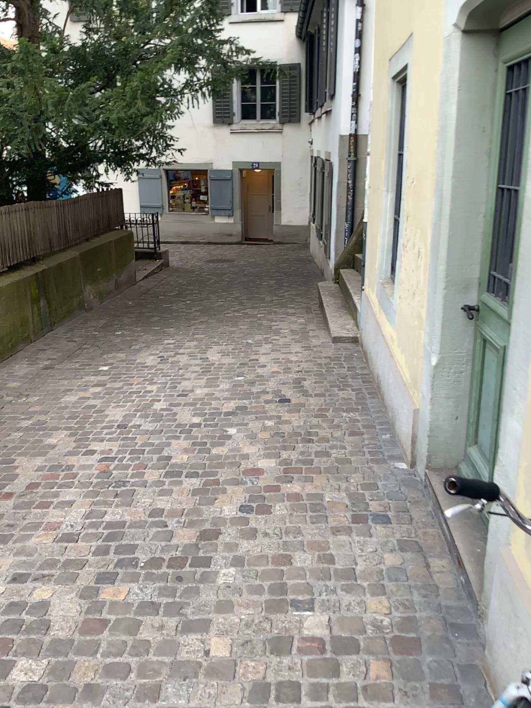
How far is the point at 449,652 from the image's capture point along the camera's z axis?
2062 millimetres

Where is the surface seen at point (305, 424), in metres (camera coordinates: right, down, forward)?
(0.26, 0.45, 4.06)

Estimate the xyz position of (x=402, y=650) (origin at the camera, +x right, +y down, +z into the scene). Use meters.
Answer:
(0.45, 0.98, 2.08)

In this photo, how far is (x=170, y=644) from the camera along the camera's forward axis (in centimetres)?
217

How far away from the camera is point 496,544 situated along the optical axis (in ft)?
6.17

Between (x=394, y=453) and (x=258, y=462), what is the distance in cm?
77

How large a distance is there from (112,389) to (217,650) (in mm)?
3122

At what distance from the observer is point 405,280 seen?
3593 millimetres

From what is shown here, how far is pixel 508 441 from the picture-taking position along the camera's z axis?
200cm

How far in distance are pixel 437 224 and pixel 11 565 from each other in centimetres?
241

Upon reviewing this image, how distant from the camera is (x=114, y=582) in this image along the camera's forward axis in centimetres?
252

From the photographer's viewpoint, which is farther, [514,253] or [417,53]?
[417,53]

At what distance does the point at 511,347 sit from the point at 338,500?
1364mm

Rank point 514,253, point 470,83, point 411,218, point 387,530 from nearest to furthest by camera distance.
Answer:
point 514,253 < point 470,83 < point 387,530 < point 411,218

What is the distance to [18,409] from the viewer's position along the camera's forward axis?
183 inches

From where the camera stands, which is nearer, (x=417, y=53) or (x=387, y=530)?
(x=387, y=530)

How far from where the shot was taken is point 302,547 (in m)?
2.71

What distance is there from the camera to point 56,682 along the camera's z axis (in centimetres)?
201

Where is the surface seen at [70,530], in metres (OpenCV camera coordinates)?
(-0.91, 0.82, 2.92)

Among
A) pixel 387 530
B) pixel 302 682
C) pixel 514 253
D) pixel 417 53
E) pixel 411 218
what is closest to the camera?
pixel 302 682

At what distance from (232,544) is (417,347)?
1.45 metres

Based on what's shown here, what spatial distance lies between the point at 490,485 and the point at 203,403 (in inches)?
139

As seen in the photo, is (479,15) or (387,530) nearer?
(479,15)
